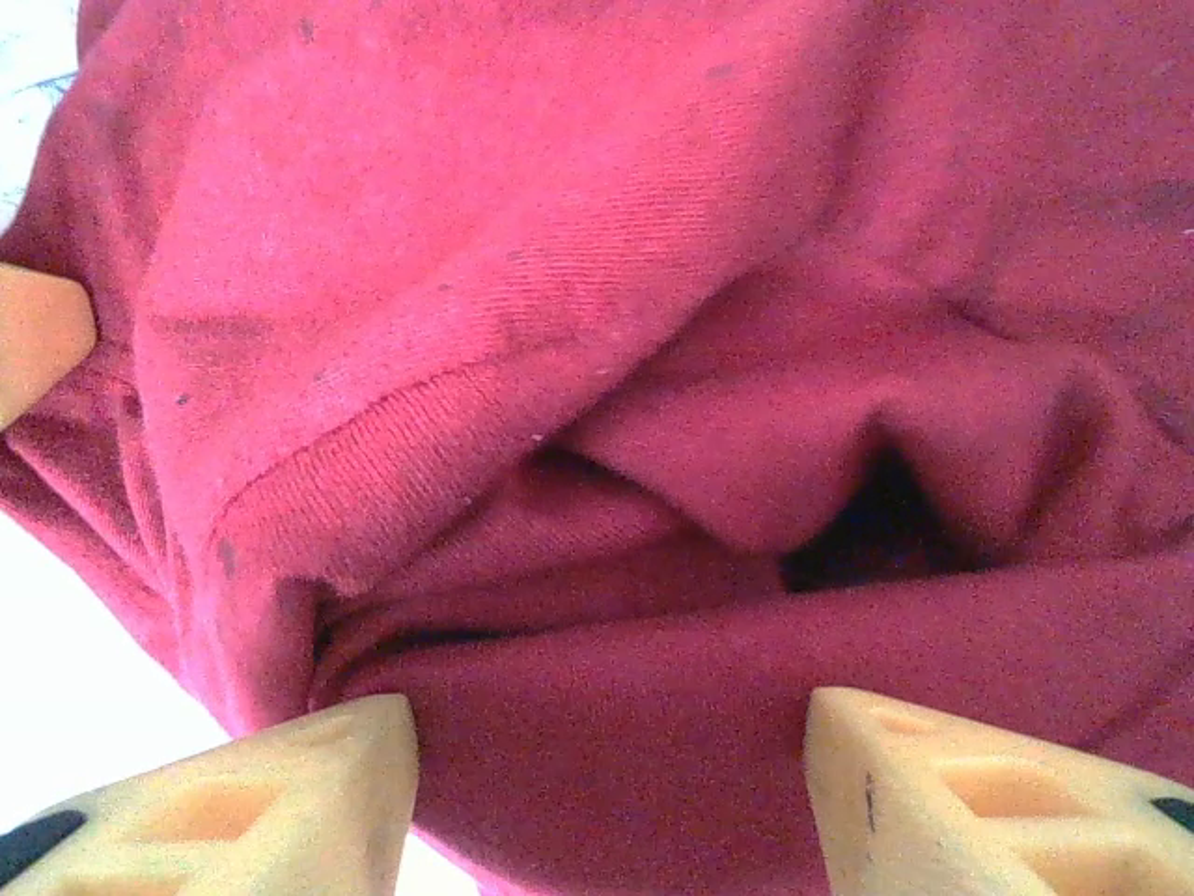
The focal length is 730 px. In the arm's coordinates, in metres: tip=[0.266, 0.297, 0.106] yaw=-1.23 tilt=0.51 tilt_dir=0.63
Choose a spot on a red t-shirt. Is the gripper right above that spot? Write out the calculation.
Red t-shirt: pixel (685, 241)
Where the gripper would land: (612, 722)
Offset right in the picture ≈ 0.011 m
Offset up in the picture ≈ 0.061 m
Picture right, in the arm's axes = (cos(yaw), sin(yaw)) = (cos(-1.23), sin(-1.23)) = (0.334, -0.942)
Picture up, in the arm's axes = (-sin(yaw), cos(yaw)) = (0.942, 0.334)
Move = offset right × picture right + offset up × picture up = 0.011 × (0.334, -0.942) + 0.061 × (0.942, 0.334) = (0.061, 0.010) m
New position = tip + move = (0.266, 0.297) + (0.061, 0.010) = (0.327, 0.307) m
Length of the move = √(0.061² + 0.010²) = 0.062 m
Lined up (within 0.02 m)? 0.062 ≥ 0.02, so no
